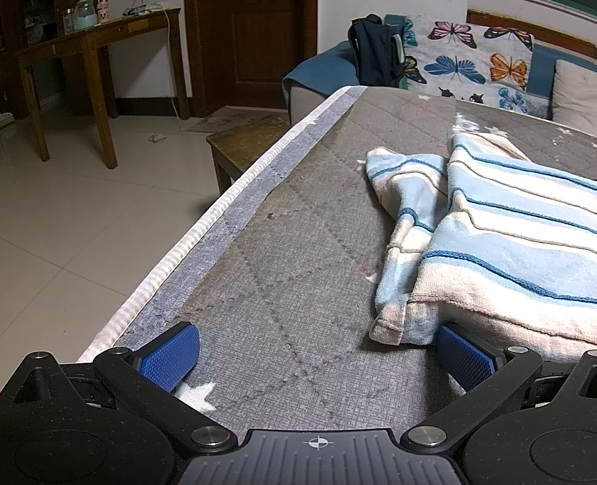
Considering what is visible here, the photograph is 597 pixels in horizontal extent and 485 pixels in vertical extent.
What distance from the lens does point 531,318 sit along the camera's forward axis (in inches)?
5.04

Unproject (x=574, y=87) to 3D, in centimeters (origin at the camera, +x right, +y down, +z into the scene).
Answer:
(125.9, -71.9, 124.0)

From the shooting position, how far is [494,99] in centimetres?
135.0

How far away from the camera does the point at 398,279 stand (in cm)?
17.1

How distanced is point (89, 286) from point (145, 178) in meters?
0.74

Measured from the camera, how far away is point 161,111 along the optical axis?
241.3cm

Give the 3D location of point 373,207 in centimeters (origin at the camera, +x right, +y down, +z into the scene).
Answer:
(5.0, -2.3, 24.3)

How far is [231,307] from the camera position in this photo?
0.581 feet

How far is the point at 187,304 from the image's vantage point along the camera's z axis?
0.18 m

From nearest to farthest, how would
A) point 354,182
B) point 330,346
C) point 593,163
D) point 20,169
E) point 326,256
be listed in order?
point 330,346 < point 326,256 < point 354,182 < point 593,163 < point 20,169

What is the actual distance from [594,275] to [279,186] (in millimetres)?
215

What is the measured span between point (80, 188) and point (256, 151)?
1.26 meters

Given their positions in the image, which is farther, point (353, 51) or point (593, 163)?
point (353, 51)

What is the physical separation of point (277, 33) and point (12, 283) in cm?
201.1

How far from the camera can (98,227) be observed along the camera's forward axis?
4.672 ft

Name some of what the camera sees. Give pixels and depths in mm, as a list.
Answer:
- striped garment (541, 253): 158 mm
- grey table cover (270, 238): 221 mm

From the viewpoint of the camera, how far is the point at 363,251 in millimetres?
208

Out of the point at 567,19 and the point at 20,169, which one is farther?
the point at 20,169
